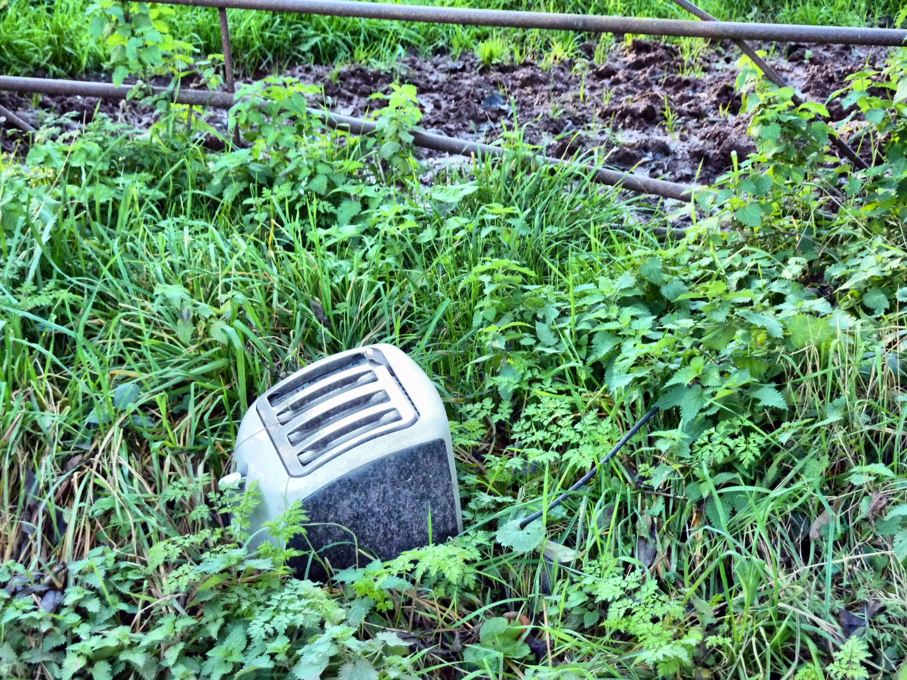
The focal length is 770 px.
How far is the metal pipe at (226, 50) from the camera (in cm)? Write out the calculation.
Edges: (223, 7), (230, 93)
Real size ≈ 35.0 cm
Apparent size = √((230 - 223)² + (93 - 7)²) = 86 px
Depth = focal length · real size / apparent size = 770 · 35.0 / 86 = 313.4 cm
